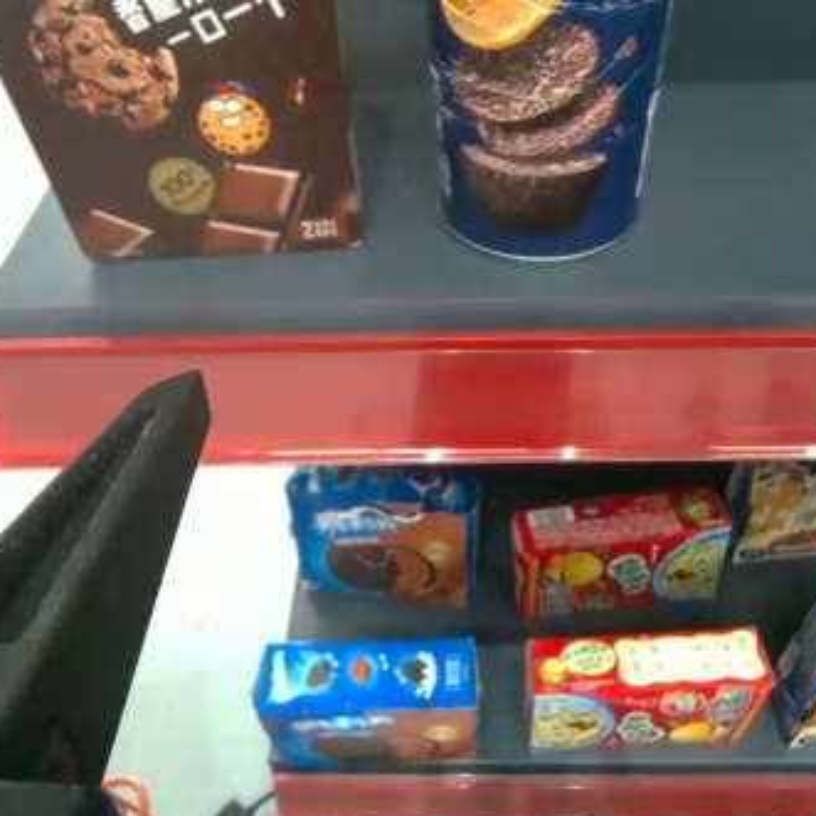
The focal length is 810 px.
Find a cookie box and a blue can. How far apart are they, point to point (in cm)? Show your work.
Cookie box: pixel (366, 703), depth ≈ 46.5 cm
Blue can: pixel (546, 62), depth ≈ 19.9 cm
Offset across the image ≈ 25.2 cm
Depth offset = 46.5 − 19.9 = 26.6 cm
Total distance = √(offset across the image² + depth offset²) = √(25.2² + 26.6²) = 36.6 cm
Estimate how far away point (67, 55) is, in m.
0.204
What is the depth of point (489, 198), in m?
0.232
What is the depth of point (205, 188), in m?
0.234
